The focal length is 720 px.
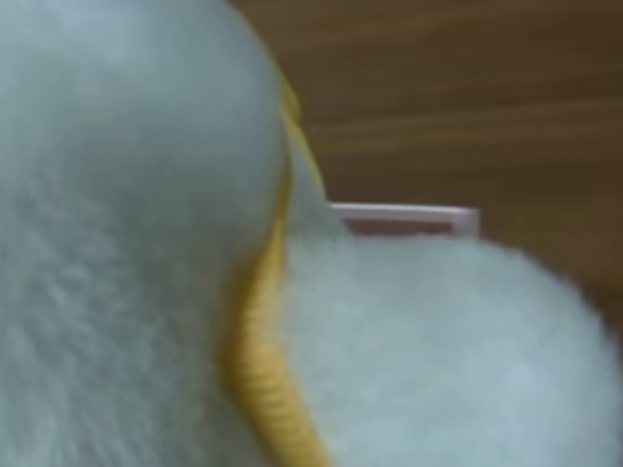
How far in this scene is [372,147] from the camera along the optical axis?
41.2 cm

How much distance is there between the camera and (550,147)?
15.24 inches

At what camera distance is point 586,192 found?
37.5cm

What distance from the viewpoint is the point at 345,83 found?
431 mm

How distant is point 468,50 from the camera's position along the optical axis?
41.8 cm

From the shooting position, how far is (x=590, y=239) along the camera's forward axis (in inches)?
14.45

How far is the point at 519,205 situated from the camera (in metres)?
0.38

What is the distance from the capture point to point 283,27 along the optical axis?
17.95 inches

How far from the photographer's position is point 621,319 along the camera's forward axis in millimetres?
351

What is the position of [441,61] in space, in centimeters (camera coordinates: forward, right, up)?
(42.0, 6.8, 9.4)

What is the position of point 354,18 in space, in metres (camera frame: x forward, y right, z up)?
(0.445, 0.023, 0.127)

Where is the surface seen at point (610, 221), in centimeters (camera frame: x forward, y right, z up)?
(36.8, 13.5, 0.5)
